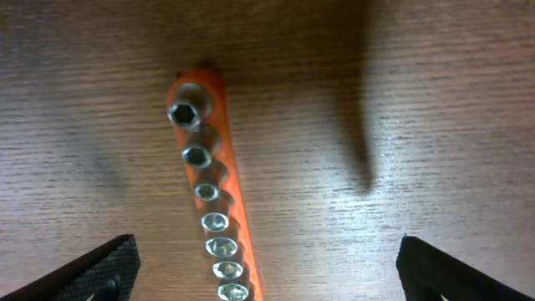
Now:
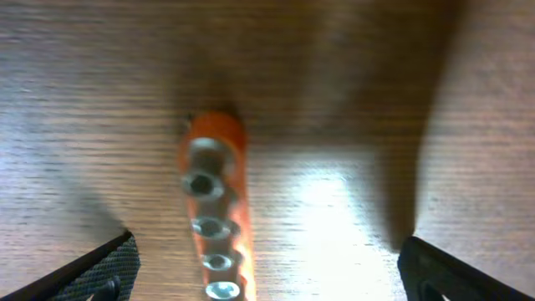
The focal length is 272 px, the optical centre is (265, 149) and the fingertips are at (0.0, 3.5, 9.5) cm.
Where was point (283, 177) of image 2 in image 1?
[262, 125]
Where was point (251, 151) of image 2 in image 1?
[230, 102]
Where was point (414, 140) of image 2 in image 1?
[355, 83]
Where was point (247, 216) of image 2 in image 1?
[233, 159]
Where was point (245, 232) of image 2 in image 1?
[232, 175]
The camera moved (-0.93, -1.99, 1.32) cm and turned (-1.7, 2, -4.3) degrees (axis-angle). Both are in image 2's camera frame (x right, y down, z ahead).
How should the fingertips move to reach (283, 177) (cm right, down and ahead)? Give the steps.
Same point in image 1: (262, 125)
Lens distortion: small
Without the rotation = (262, 125) rotated by (1.7, -2, 4.3) degrees = (255, 116)
Disparity in y = 116 - 177 = -61 px
Pixels from centre = 116 - 149 = -33 px
Depth = (focal length × move down - pixels from centre × move ahead) / disparity = (272 × (-1.99) - (-33) × 1.32) / (-61) = (-541.28 - (-43.56)) / (-61) = -497.72 / (-61) = 8.2 cm
Right of the camera = (x - centre x) × depth / focal length = (283 - 265) × 8.2 / 272 = 0.5 cm
Down from the camera = (y - centre y) × depth / focal length = (177 - 149) × 8.2 / 272 = 0.8 cm
From the fingertips = (right, down, depth) - fingertips = (0.5, 0.8, 8.2) - (0.0, 3.5, 9.5) = (0.5, -2.7, -1.3) cm
Would the fingertips close on that exact spot? no
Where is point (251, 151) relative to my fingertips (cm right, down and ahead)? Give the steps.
Same point in image 1: (230, 102)
Lens distortion: small
Without the rotation = (230, 102) rotated by (1.7, -2, 4.3) degrees = (224, 91)
Disparity in y = 91 - 151 = -60 px
Pixels from centre = 91 - 149 = -58 px
Depth = (focal length × move down - pixels from centre × move ahead) / disparity = (272 × (-1.99) - (-58) × 1.32) / (-60) = (-541.28 - (-76.56)) / (-60) = -464.72 / (-60) = 7.7 cm
Right of the camera = (x - centre x) × depth / focal length = (251 - 265) × 7.7 / 272 = -0.4 cm
Down from the camera = (y - centre y) × depth / focal length = (151 - 149) × 7.7 / 272 = 0.1 cm
From the fingertips = (right, down, depth) - fingertips = (-0.4, 0.1, 7.7) - (0.0, 3.5, 9.5) = (-0.4, -3.4, -1.8) cm
Would the fingertips close on that exact spot? no
